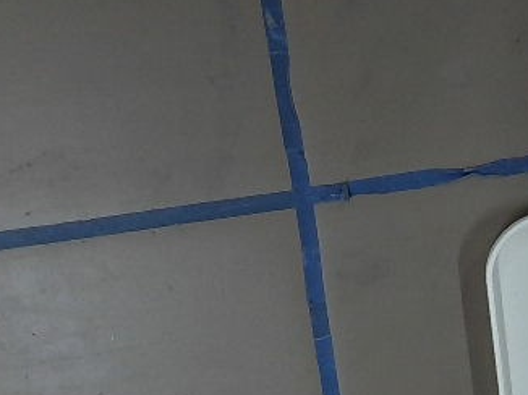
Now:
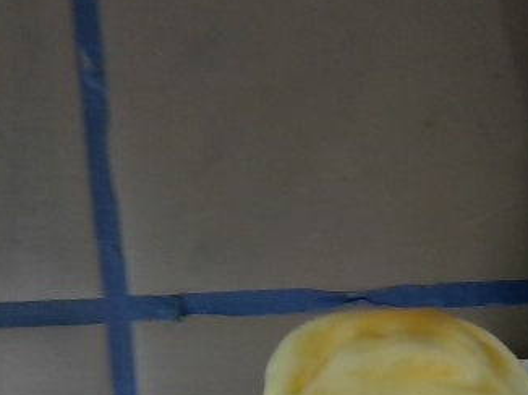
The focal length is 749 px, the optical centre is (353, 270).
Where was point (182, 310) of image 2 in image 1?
[348, 192]
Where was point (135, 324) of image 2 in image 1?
[316, 206]
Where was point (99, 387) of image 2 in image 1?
[294, 252]
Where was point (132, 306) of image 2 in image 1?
[313, 194]
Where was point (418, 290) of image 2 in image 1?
[513, 162]
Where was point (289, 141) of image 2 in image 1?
[417, 64]
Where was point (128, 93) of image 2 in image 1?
[300, 39]
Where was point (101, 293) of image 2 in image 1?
[291, 187]
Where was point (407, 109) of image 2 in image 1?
[500, 31]
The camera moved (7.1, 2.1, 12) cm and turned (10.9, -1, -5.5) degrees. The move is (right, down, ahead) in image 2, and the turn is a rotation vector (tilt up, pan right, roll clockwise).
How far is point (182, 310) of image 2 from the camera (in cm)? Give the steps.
Match in image 1: (348, 192)
Lens distortion: small
Corrected for the turn = (348, 192) rotated by (-10.9, 1, 5.5) degrees = (362, 335)
Disparity in x = 362 - 182 = 180 px
Pixels from centre = 362 - 353 = 9 px
Depth = (focal length * move right - pixels from centre * move ahead) / disparity = (749 * 7.1 - 9 * 12) / 180 = (5317.9 - 108) / 180 = 5209.9 / 180 = 28.9 cm
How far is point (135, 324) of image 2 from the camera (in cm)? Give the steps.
Match in image 1: (316, 206)
Lens distortion: small
Corrected for the turn = (316, 206) rotated by (-10.9, 1, 5.5) degrees = (329, 346)
Disparity in x = 329 - 135 = 194 px
Pixels from centre = 329 - 353 = -24 px
Depth = (focal length * move right - pixels from centre * move ahead) / disparity = (749 * 7.1 - (-24) * 12) / 194 = (5317.9 - (-288)) / 194 = 5605.9 / 194 = 28.9 cm
